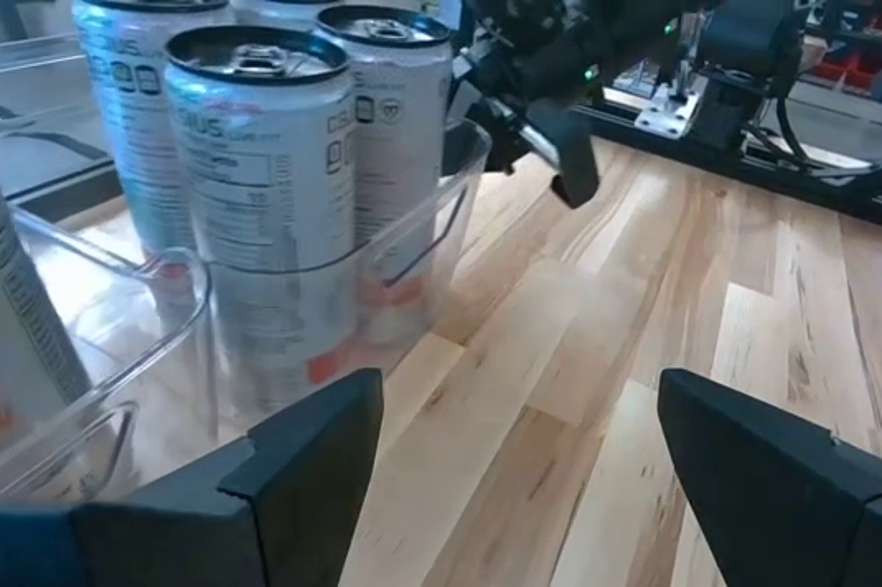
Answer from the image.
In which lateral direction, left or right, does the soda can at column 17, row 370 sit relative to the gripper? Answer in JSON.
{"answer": "left"}
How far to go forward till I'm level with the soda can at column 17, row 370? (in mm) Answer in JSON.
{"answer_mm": 30}
